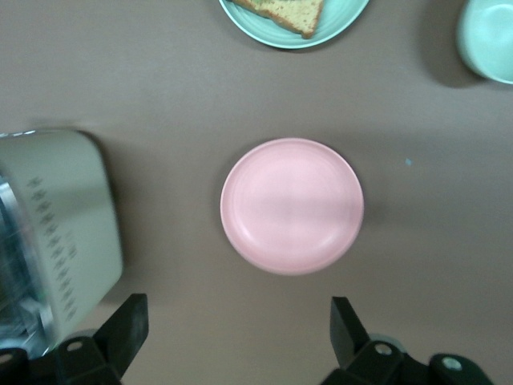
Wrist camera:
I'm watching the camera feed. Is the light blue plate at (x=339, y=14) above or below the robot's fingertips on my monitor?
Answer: above
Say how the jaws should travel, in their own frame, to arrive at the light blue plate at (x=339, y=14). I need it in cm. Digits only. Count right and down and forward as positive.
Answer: 10.9, -26.6, 23.8
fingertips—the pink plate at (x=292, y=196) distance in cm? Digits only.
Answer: 30.1
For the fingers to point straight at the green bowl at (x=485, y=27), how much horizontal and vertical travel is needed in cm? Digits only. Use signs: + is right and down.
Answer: 28.1, -24.4
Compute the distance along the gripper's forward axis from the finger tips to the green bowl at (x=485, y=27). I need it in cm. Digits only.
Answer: 22.8
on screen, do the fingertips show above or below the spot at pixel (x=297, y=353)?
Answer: above
